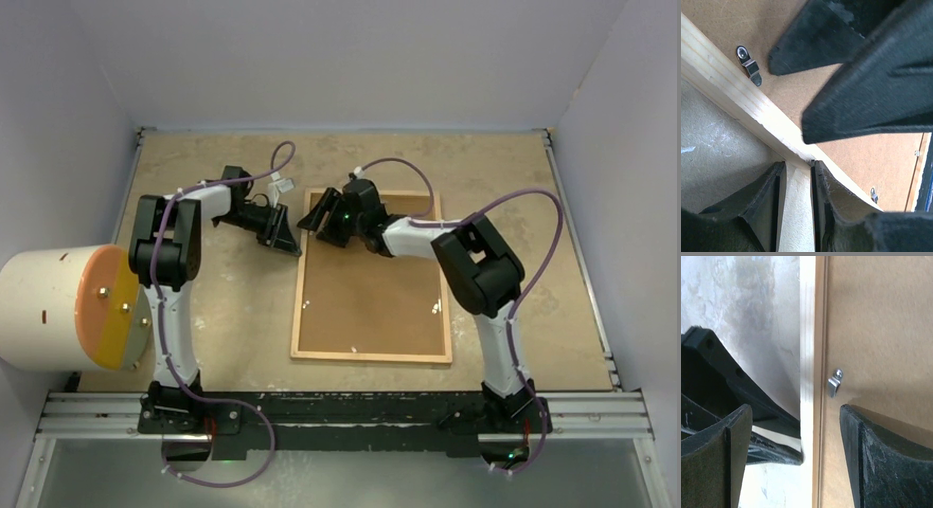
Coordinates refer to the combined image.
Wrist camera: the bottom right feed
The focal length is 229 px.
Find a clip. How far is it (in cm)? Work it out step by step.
Location: (834, 382)
Opposite edges: (829, 394), (839, 368)
Size in pixels = sqrt((839 - 829)^2 + (394 - 368)^2) = 28 px
Real size ≈ 2.0 cm
Depth = focal length * real size / size in pixels = 229 * 2.0 / 28 = 16.4 cm
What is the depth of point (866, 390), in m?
0.138
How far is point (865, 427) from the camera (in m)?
0.101
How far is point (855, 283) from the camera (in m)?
0.130
